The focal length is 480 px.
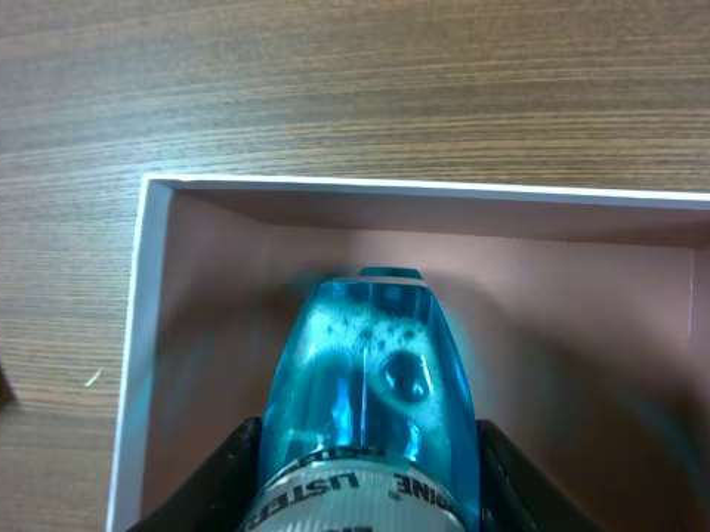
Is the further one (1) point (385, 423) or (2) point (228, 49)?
(2) point (228, 49)

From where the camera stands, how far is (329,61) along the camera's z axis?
239 millimetres

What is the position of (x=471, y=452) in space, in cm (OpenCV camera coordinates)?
(2.0, 3.2, 8.2)

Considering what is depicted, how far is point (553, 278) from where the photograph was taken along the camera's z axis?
20.6 centimetres

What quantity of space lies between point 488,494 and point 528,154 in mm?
175

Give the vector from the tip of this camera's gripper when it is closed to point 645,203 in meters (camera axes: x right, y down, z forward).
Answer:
(0.071, -0.051, 0.026)

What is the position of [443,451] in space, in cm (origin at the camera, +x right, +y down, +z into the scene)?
(1.4, 2.8, 7.3)

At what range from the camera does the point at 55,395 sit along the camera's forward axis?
0.258m

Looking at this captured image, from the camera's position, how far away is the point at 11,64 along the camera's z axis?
28.3 cm

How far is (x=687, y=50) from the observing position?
0.662 feet

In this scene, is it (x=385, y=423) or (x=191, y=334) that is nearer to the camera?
(x=385, y=423)

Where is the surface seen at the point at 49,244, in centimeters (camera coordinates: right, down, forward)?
(-16.6, -1.2, 26.7)

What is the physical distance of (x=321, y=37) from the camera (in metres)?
0.241

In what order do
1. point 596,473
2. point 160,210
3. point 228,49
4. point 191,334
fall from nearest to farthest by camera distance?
point 160,210, point 191,334, point 596,473, point 228,49

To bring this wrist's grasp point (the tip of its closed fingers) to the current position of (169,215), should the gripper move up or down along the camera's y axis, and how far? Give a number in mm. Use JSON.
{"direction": "up", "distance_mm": 50}

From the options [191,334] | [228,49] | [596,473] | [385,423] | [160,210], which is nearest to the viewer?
[385,423]

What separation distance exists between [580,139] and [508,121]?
0.108ft

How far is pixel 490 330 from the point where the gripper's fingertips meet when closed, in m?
0.129

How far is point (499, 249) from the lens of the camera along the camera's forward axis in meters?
0.211

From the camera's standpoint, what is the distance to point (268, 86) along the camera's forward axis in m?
0.245

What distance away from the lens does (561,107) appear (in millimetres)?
212

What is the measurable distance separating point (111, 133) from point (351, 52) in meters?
0.137

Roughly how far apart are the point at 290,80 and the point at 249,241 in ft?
0.291

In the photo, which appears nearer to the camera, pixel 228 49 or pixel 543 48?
pixel 543 48

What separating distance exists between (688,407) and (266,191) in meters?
0.188

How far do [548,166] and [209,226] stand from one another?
0.482 ft

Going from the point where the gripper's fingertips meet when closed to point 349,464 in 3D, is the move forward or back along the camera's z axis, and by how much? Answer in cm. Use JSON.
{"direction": "back", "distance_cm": 2.9}
